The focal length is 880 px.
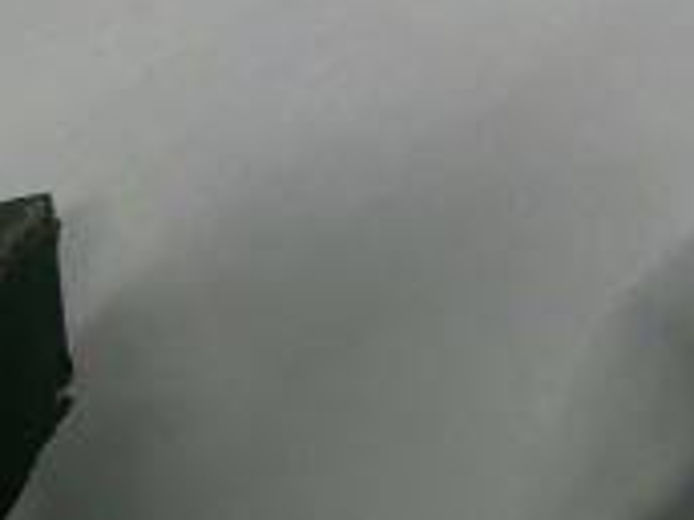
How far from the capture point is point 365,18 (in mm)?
128

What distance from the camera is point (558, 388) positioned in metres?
0.108

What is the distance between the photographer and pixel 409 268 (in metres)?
0.113

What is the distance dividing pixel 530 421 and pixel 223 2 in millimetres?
74

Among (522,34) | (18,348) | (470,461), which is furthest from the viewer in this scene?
(522,34)

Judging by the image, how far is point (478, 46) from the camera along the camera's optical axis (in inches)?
4.97

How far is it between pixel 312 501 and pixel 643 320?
0.153ft

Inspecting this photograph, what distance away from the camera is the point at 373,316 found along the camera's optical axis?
4.36 inches

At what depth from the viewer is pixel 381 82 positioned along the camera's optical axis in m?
0.124

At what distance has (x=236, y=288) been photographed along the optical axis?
4.42 inches

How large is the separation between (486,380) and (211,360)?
3.4cm

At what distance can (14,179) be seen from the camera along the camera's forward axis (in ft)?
0.387

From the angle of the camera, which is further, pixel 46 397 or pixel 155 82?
pixel 155 82

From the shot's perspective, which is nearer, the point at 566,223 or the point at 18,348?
the point at 18,348

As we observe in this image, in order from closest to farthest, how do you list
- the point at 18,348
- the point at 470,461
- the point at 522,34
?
the point at 18,348 < the point at 470,461 < the point at 522,34

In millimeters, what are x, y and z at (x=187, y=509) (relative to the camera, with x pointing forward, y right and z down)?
(103, -18, 29)

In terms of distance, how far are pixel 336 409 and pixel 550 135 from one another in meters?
0.048

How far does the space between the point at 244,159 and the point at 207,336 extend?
0.025 m

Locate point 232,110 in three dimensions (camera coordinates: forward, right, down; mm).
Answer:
(122, -16, -21)

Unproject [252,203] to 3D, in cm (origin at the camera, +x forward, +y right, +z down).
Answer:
(11.7, -1.3, -0.8)

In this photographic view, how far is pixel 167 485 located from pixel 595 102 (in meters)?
0.076

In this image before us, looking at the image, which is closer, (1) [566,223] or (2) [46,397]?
(2) [46,397]

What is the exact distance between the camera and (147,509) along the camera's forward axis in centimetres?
10.3
